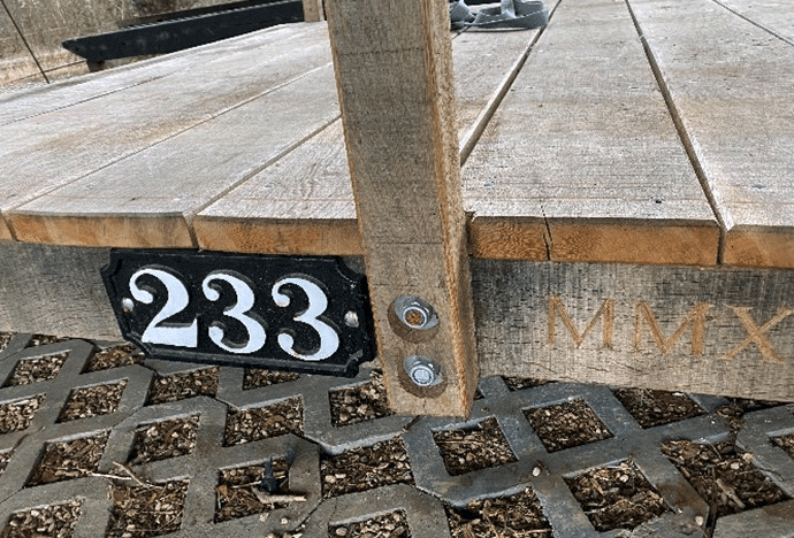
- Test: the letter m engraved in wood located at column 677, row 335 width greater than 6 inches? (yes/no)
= no
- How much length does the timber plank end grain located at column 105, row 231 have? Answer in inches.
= 7.8
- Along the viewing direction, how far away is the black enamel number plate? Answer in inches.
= 46.9
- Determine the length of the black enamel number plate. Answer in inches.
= 11.6
